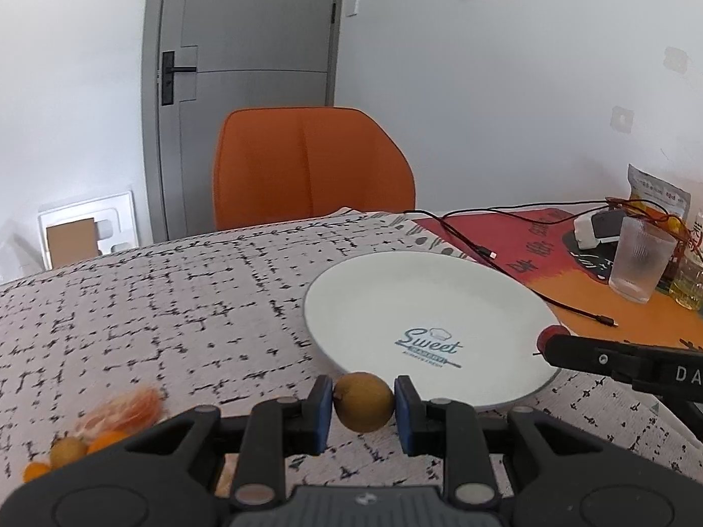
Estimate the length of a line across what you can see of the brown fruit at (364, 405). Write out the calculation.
True span ≈ 2.3 cm
Endpoints: (364, 372), (364, 433)
Span in pixels = 433 − 372 = 61 px
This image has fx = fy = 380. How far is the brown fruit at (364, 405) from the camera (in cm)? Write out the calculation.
Distance = focal length × true span ÷ span in pixels = 380 × 2.3 ÷ 61 = 14.3 cm
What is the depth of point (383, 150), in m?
0.827
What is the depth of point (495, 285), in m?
0.340
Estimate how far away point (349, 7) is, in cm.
132.4
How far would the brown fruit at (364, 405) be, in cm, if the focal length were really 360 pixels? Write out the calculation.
Distance = focal length × true span ÷ span in pixels = 360 × 2.3 ÷ 61 = 13.6 cm
